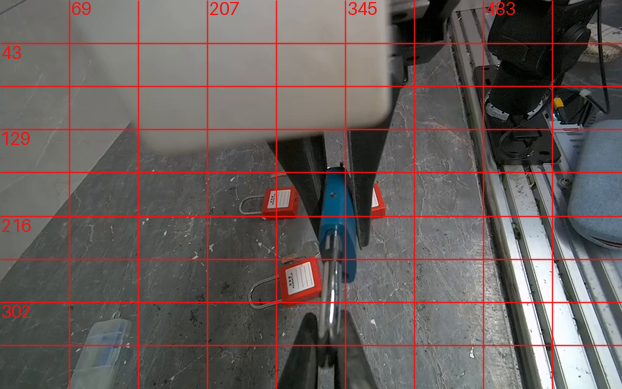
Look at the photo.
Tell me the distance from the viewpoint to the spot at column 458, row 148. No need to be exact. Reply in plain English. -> Somewhere near 34cm.
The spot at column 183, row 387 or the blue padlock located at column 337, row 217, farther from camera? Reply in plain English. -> It would be the spot at column 183, row 387.
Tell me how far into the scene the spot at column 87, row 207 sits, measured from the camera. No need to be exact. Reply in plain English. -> It's roughly 47cm from the lens.
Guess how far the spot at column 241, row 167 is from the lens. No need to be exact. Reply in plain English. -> That's 43cm.
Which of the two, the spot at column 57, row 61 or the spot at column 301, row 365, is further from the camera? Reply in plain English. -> The spot at column 57, row 61 is further.
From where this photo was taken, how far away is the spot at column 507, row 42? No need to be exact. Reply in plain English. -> Estimated at 26cm.
